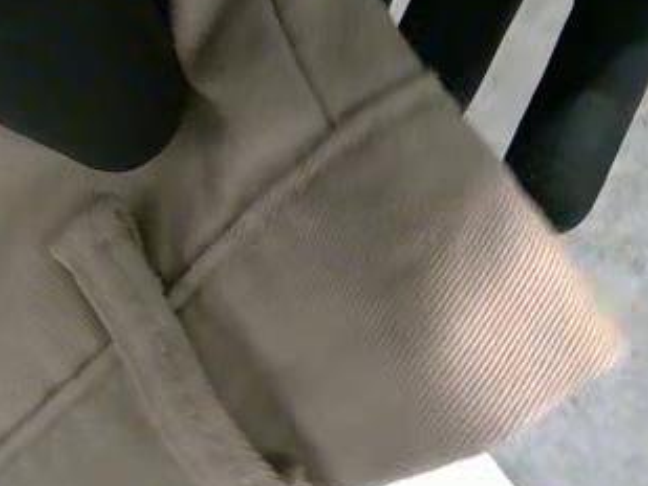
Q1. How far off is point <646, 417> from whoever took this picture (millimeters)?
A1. 648 mm.

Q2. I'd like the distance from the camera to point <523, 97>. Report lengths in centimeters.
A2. 66.8 cm.

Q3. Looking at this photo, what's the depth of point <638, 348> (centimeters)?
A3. 64.7 cm.

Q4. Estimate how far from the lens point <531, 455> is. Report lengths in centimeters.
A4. 69.1 cm.

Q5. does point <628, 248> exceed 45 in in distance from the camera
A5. No.

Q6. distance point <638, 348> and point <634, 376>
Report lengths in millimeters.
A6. 21 mm.

